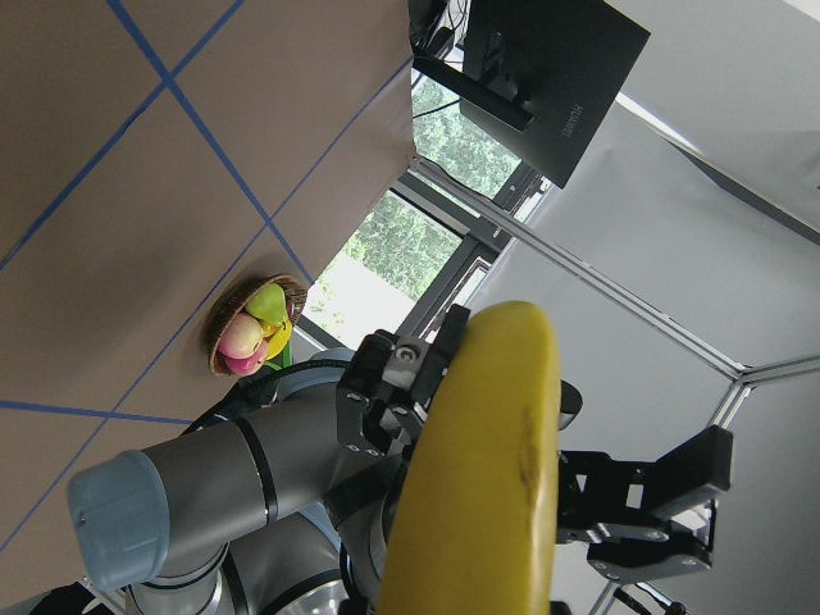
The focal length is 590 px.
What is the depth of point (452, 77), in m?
1.178
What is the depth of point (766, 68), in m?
2.166
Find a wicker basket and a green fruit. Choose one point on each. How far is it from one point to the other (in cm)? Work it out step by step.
Wicker basket: at (228, 306), depth ≈ 104.0 cm
Green fruit: at (269, 304), depth ≈ 105.8 cm
Difference across the image ≈ 6.7 cm
Depth difference = 105.8 − 104.0 = 1.8 cm
Straight-line distance = √(difference across the image² + depth difference²) = √(6.7² + 1.8²) = 6.9 cm
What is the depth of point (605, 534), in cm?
24.9
